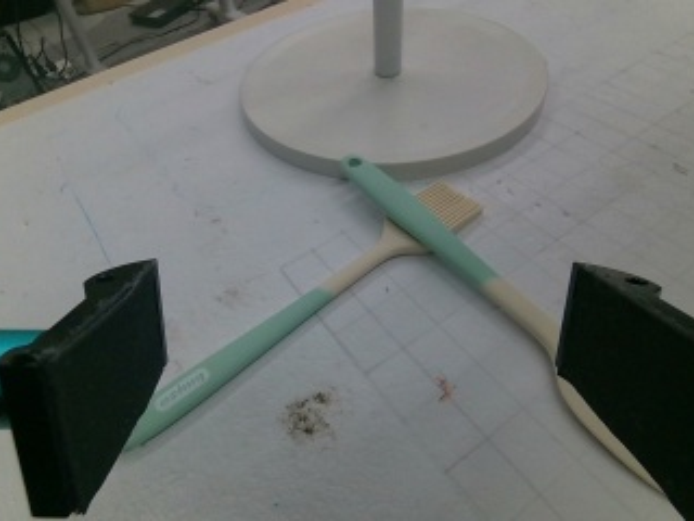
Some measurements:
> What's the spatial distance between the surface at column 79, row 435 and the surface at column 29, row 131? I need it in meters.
~0.357 m
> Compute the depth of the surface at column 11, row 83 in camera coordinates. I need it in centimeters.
~128.0 cm
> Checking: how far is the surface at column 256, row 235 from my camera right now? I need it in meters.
~0.249 m
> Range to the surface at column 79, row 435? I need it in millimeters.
~64 mm
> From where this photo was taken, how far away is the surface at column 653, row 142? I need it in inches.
~11.0 in
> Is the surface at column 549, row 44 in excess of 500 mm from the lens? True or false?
false
